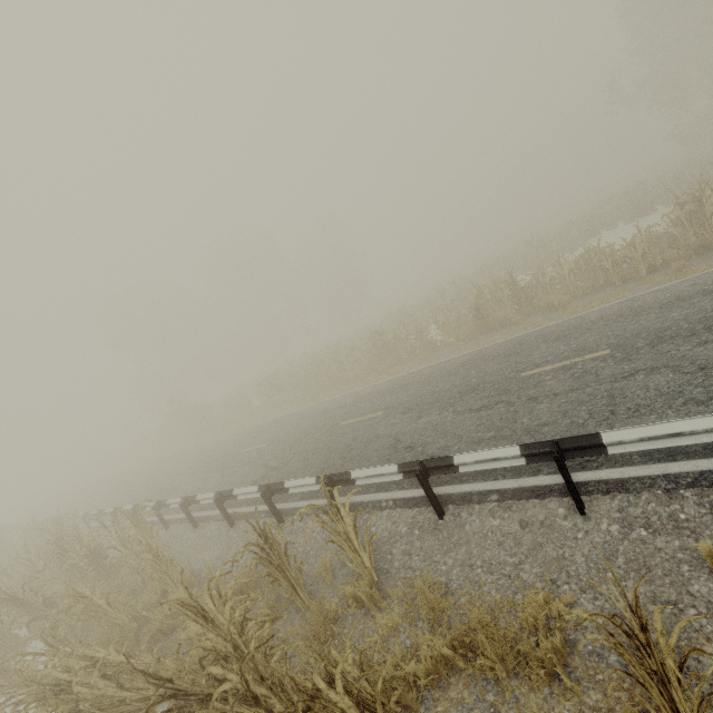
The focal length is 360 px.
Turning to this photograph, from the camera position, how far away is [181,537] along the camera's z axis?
10.4 metres

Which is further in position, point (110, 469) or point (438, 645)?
point (110, 469)

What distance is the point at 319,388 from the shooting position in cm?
2080

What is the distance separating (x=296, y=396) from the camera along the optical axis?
889 inches

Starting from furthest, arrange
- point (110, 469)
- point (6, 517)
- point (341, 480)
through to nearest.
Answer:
1. point (6, 517)
2. point (110, 469)
3. point (341, 480)

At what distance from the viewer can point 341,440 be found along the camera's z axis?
10.3 metres

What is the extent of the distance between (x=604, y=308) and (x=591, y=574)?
8397mm

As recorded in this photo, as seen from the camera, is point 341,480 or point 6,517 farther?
point 6,517

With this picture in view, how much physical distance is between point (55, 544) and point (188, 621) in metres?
9.51

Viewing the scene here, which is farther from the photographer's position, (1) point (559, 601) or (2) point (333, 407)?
(2) point (333, 407)

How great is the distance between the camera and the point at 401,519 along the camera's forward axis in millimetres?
6078

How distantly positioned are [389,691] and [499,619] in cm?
123

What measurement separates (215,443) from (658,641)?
813 inches

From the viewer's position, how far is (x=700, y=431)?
145 inches

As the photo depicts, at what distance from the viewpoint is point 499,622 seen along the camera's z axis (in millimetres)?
3455

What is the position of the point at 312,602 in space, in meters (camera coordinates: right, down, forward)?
(-0.64, 3.56, 5.17)

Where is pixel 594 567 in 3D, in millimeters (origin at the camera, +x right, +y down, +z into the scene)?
(2527, 2243, 3787)

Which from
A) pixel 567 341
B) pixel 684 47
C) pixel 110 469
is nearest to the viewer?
pixel 567 341
